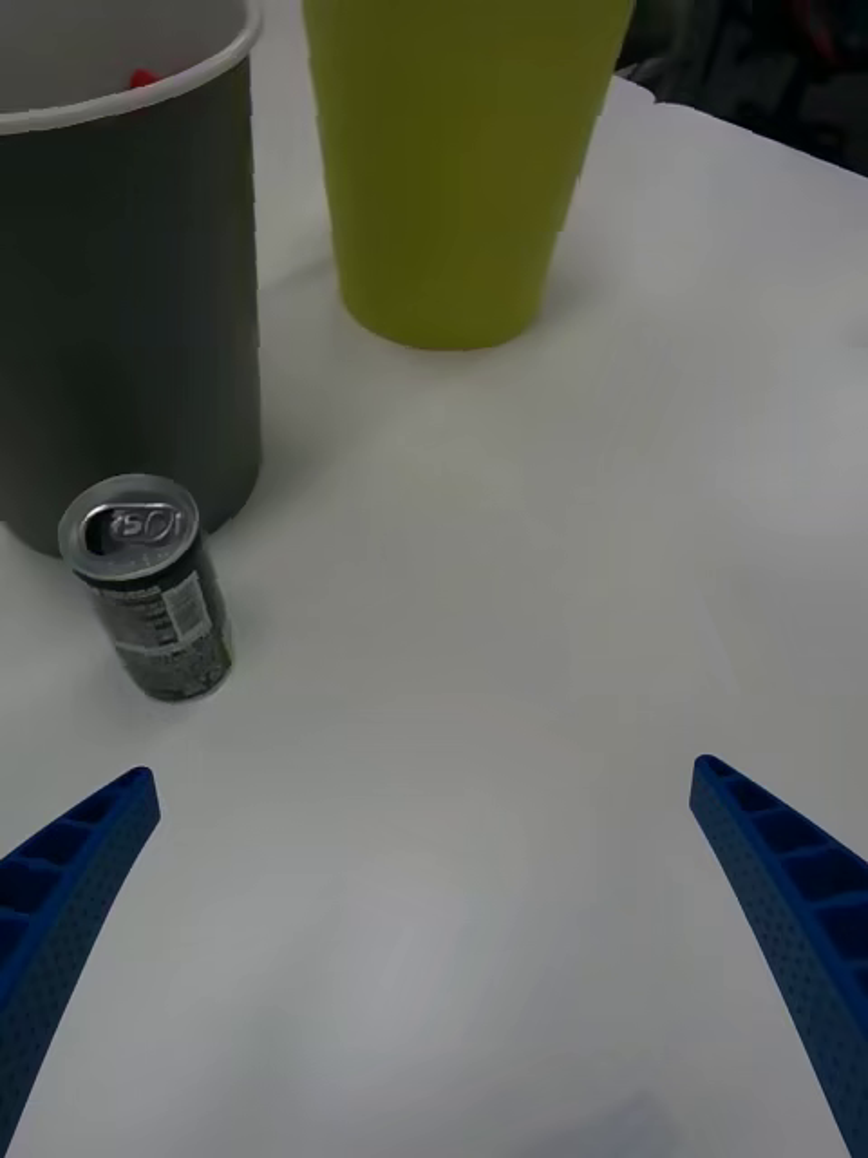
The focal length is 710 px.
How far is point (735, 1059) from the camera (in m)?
0.276
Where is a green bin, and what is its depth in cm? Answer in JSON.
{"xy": [462, 163], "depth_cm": 40.3}
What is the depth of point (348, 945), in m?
0.289
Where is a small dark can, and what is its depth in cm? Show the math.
Position in the image: (147, 587)
Edge pixels: (92, 605), (214, 571)
Size in pixels = √((214 - 92)² + (605 - 571)²) = 127 px
Real size ≈ 4.9 cm
Distance from the camera = focal length × real size / size in pixels = 710 × 4.9 / 127 = 27.4 cm
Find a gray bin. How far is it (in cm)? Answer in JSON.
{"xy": [127, 308], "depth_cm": 27.0}
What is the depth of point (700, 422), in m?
0.490
